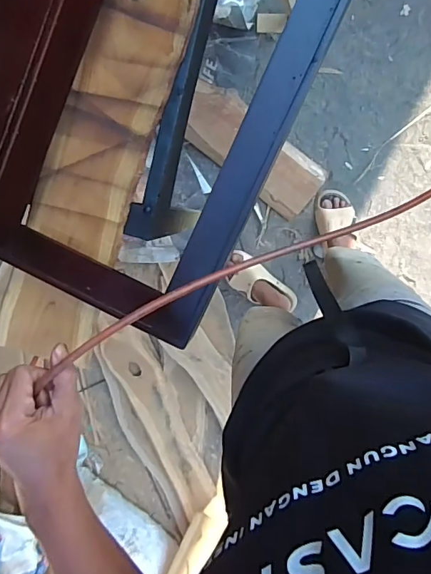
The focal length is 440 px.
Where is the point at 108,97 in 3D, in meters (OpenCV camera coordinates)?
(-0.155, -0.284, 0.611)

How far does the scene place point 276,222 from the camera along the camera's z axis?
1360 mm

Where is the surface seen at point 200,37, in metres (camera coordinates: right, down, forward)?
(-0.022, -0.368, 0.586)

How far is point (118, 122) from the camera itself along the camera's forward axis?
61.4 centimetres

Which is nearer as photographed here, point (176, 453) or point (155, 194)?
point (155, 194)

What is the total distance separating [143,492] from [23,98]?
1417 millimetres

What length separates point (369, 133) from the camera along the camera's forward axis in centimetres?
122.5

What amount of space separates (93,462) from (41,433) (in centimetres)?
131.5

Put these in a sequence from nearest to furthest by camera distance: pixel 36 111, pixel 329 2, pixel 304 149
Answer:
pixel 329 2, pixel 36 111, pixel 304 149

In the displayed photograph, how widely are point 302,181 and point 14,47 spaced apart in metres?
0.900

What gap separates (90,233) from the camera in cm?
67.2

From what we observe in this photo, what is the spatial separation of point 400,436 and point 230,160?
39.0cm

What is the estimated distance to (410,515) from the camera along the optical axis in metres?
0.234

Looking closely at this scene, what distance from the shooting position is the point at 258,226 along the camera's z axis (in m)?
1.368

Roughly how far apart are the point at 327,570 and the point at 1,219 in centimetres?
59.0

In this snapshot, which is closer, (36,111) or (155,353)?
(36,111)

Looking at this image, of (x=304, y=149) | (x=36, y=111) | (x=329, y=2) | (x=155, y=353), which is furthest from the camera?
(x=155, y=353)

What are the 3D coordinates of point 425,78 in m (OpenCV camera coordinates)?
(0.611, -0.614, 1.163)

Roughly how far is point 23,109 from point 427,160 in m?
1.116

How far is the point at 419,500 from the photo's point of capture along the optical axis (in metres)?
0.239

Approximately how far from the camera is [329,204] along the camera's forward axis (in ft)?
4.256

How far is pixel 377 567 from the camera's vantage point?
0.735 feet

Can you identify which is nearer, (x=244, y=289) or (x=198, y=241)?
(x=198, y=241)
